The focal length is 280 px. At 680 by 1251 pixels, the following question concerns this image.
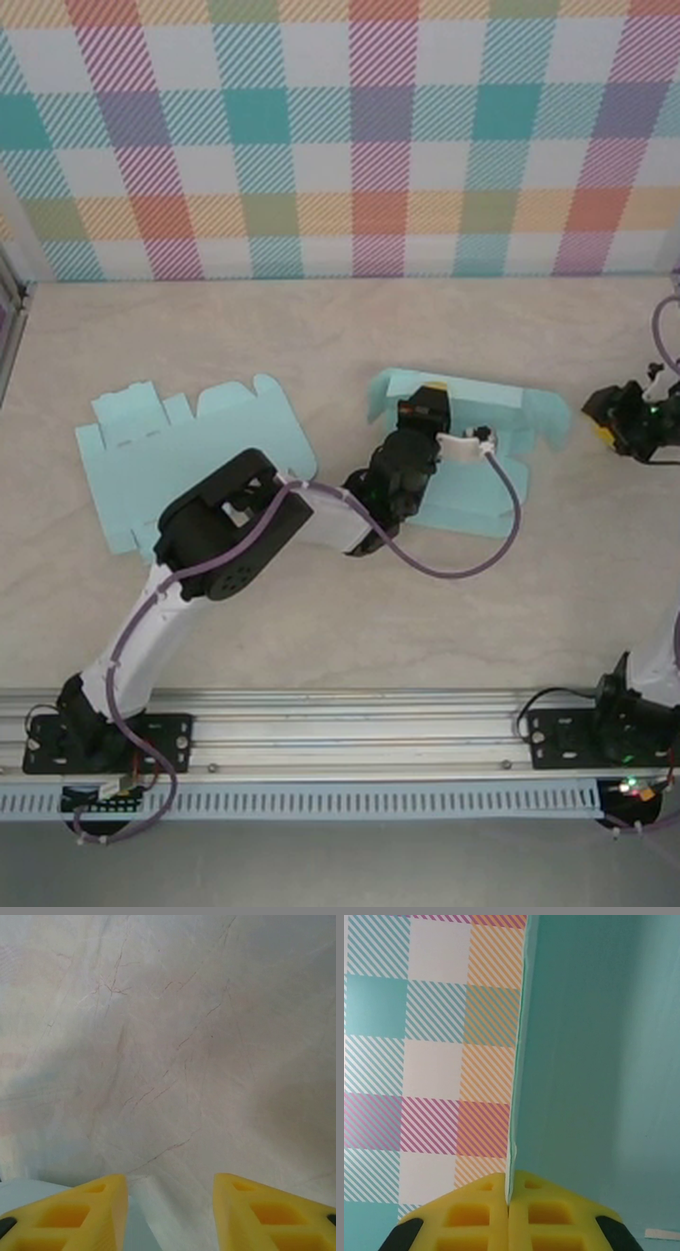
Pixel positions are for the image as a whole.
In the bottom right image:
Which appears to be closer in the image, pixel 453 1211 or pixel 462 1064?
pixel 453 1211

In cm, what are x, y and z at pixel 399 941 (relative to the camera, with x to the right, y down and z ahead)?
(-16.5, -20.8, 39.7)

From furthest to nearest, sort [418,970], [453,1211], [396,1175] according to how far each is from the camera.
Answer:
[396,1175] → [418,970] → [453,1211]

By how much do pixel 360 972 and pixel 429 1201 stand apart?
367 millimetres

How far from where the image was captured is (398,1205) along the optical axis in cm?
43.6

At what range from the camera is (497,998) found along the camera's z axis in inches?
16.26

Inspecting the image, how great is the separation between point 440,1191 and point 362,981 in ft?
1.127

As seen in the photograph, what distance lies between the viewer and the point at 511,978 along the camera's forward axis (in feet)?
1.349

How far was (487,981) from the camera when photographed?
1.345 feet

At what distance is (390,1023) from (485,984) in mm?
153

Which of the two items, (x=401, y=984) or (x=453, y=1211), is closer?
(x=453, y=1211)

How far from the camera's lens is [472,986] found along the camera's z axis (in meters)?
0.409

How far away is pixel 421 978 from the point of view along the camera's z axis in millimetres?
404

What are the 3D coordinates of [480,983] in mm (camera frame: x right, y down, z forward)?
(-48, -149, 409)

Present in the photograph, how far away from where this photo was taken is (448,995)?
409 mm

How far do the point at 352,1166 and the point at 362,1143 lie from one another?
41 mm

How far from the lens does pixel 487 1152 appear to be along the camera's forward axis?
17.12 inches
